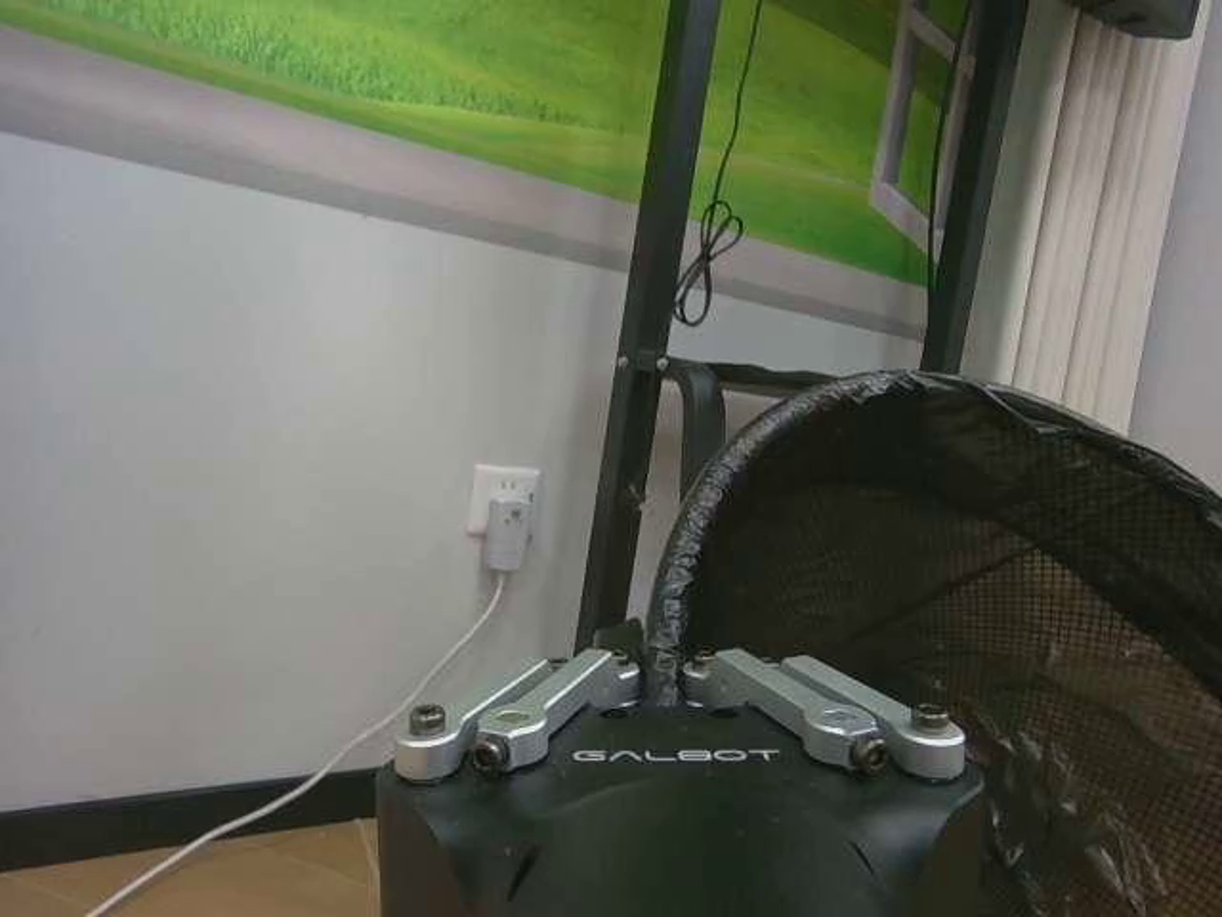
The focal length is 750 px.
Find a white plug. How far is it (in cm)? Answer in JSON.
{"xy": [506, 535], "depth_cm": 88.7}
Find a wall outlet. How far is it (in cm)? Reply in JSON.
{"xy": [493, 478], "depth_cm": 89.9}
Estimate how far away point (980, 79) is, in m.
1.050
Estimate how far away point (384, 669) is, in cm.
87.9
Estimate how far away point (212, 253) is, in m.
0.727
